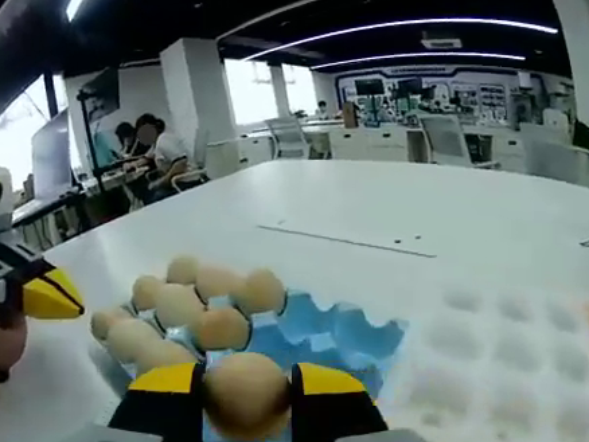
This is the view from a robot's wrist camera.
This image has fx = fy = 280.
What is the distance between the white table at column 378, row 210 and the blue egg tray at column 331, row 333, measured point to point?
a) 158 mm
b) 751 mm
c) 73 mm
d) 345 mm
d) 345 mm

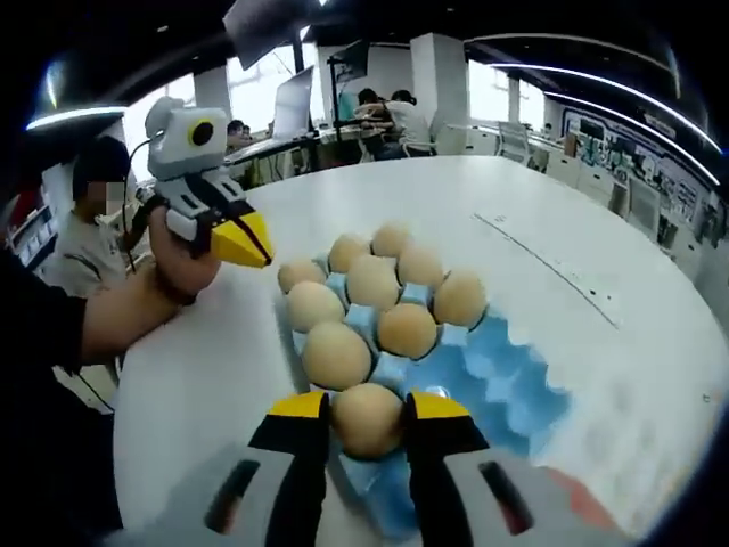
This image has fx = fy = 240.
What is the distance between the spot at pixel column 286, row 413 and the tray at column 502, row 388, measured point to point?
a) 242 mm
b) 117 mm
b) 117 mm

